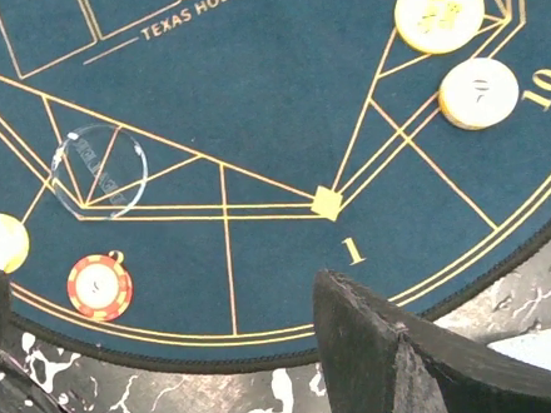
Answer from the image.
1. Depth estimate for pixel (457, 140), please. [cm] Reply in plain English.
The camera is separated from pixel (457, 140) by 34.9 cm.
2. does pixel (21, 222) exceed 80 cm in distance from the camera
no
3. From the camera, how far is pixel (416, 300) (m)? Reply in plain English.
The estimated depth of pixel (416, 300) from the camera is 0.336 m.
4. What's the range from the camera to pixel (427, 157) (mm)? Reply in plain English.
The distance between the lens and pixel (427, 157) is 348 mm.
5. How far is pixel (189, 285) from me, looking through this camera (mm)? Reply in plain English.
From the lens, pixel (189, 285) is about 342 mm away.
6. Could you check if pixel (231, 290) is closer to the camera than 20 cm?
no
